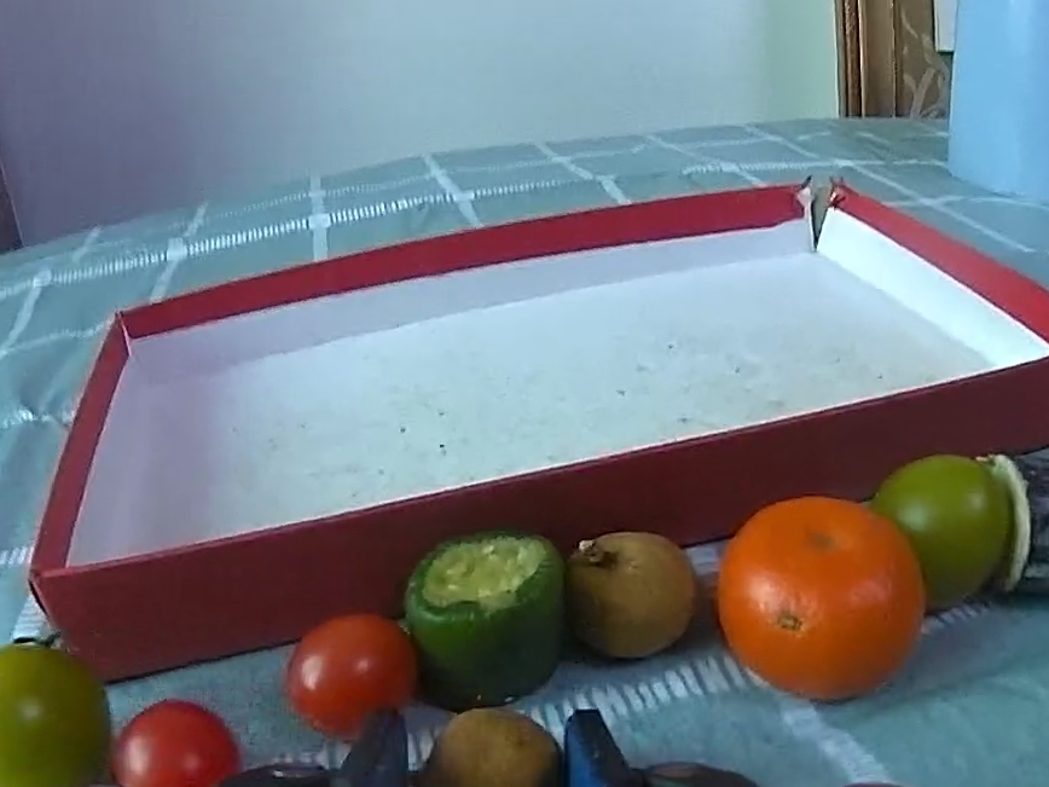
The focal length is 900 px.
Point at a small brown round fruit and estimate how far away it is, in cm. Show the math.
Location: (632, 584)
Edge pixels: (567, 595), (696, 595)
Span in the image = 696 - 567 = 129 px
Physical span ≈ 2.8 cm
Distance from the camera = focal length × physical span / span in the image = 900 × 2.8 / 129 = 19.5 cm
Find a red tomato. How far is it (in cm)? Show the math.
Location: (349, 666)
Edge pixels: (294, 707), (407, 638)
Span in the image = √((407 - 294)² + (707 - 638)²) = 132 px
Physical span ≈ 2.7 cm
Distance from the camera = focal length × physical span / span in the image = 900 × 2.7 / 132 = 18.4 cm
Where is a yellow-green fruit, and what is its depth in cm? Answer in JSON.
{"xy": [948, 503], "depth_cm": 18.4}
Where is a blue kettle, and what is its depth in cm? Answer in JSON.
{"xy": [1048, 67], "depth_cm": 44.6}
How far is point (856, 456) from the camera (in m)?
0.219
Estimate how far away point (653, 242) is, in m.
0.377
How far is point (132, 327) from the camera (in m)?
0.340
